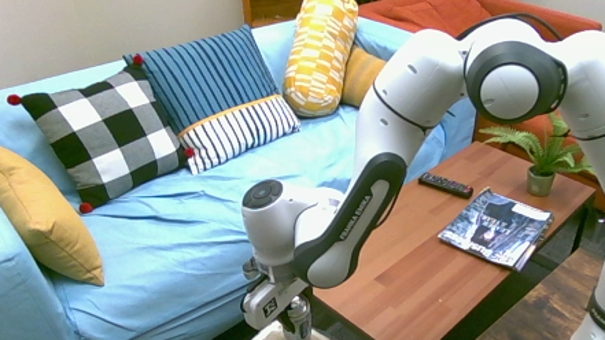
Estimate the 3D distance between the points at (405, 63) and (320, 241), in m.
0.286
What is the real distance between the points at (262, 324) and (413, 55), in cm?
54.0
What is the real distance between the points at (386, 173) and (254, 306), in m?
0.355
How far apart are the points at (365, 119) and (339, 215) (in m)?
0.144
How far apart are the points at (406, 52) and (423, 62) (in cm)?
3.2
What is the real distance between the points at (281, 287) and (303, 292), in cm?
8.3
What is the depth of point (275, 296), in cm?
97.5
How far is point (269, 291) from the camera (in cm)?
95.2
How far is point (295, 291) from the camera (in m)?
1.018
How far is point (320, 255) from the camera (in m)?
0.814
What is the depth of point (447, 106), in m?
0.765
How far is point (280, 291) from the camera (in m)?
0.983
